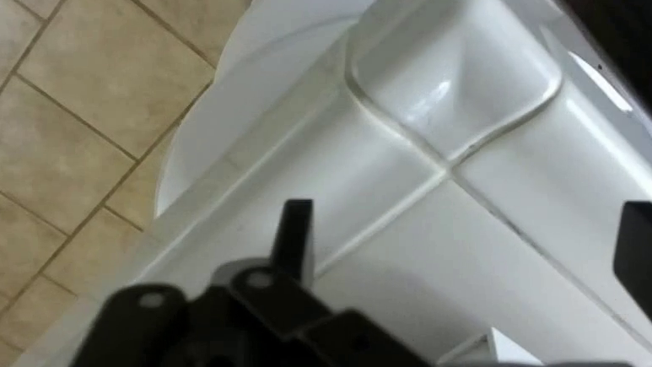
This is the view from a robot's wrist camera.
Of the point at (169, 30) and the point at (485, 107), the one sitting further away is the point at (169, 30).
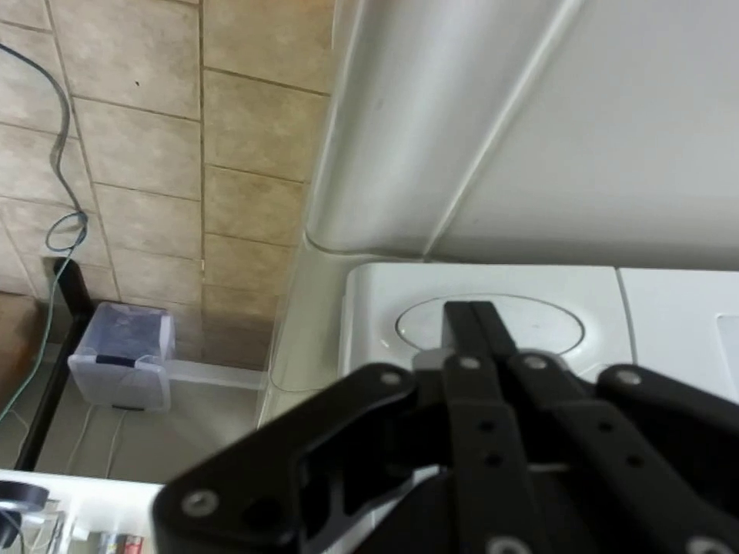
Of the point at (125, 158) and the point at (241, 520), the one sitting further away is the point at (125, 158).
